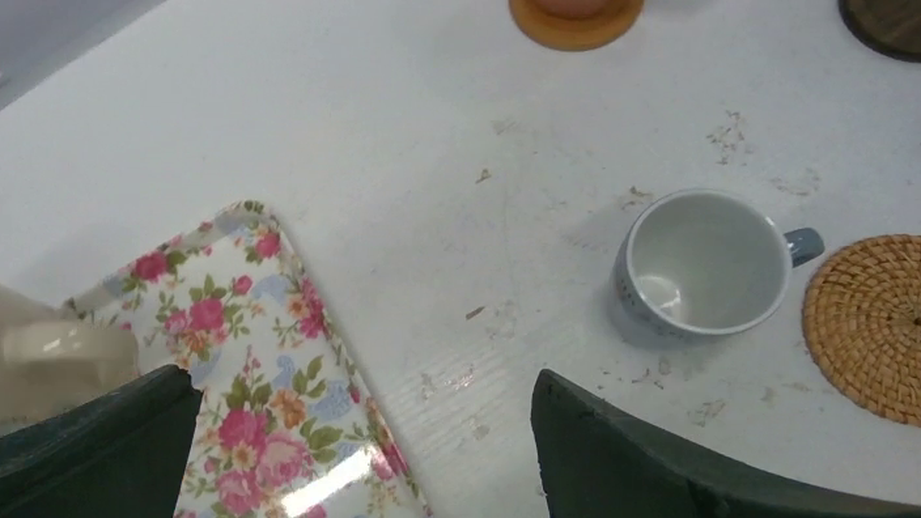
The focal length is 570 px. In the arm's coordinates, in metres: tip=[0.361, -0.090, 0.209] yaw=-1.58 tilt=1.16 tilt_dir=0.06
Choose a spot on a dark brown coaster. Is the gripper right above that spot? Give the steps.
Dark brown coaster: at (902, 37)
Where the gripper would land: (424, 432)
Gap right in the picture ≈ 0.294 m
Gap up in the picture ≈ 0.235 m
Picture right, in the arm's axes = (cos(yaw), sin(yaw)) = (cos(-1.58), sin(-1.58)) = (-0.009, -1.000)
Picture up, in the arm's axes = (-sin(yaw), cos(yaw)) = (1.000, -0.009)
Move = gap right × picture right + gap up × picture up = 0.294 × (-0.009, -1.000) + 0.235 × (1.000, -0.009) = (0.232, -0.296) m
New position = tip + move = (0.361, -0.090) + (0.232, -0.296) = (0.593, -0.386) m
Length of the move = √(0.232² + (-0.296)²) = 0.376 m
Lined up (within 0.02 m)? 0.376 ≥ 0.02, so no
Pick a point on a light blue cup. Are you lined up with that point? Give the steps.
Light blue cup: at (705, 259)
Where the gripper would land: (424, 432)
Gap right in the picture ≈ 0.155 m
Gap up in the picture ≈ 0.088 m
Picture right, in the arm's axes = (cos(yaw), sin(yaw)) = (cos(-1.58), sin(-1.58)) = (-0.009, -1.000)
Picture up, in the arm's axes = (-sin(yaw), cos(yaw)) = (1.000, -0.009)
Move = gap right × picture right + gap up × picture up = 0.155 × (-0.009, -1.000) + 0.088 × (1.000, -0.009) = (0.087, -0.156) m
New position = tip + move = (0.361, -0.090) + (0.087, -0.156) = (0.448, -0.246) m
Length of the move = √(0.087² + (-0.156)²) = 0.179 m
Lined up (within 0.02 m)? 0.179 ≥ 0.02, so no
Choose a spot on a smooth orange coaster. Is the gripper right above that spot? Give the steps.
Smooth orange coaster: at (571, 34)
Where the gripper would land: (424, 432)
Gap right in the picture ≈ 0.103 m
Gap up in the picture ≈ 0.262 m
Picture right, in the arm's axes = (cos(yaw), sin(yaw)) = (cos(-1.58), sin(-1.58)) = (-0.009, -1.000)
Picture up, in the arm's axes = (-sin(yaw), cos(yaw)) = (1.000, -0.009)
Move = gap right × picture right + gap up × picture up = 0.103 × (-0.009, -1.000) + 0.262 × (1.000, -0.009) = (0.261, -0.105) m
New position = tip + move = (0.361, -0.090) + (0.261, -0.105) = (0.622, -0.195) m
Length of the move = √(0.261² + (-0.105)²) = 0.281 m
Lined up (within 0.02 m)? 0.281 ≥ 0.02, so no
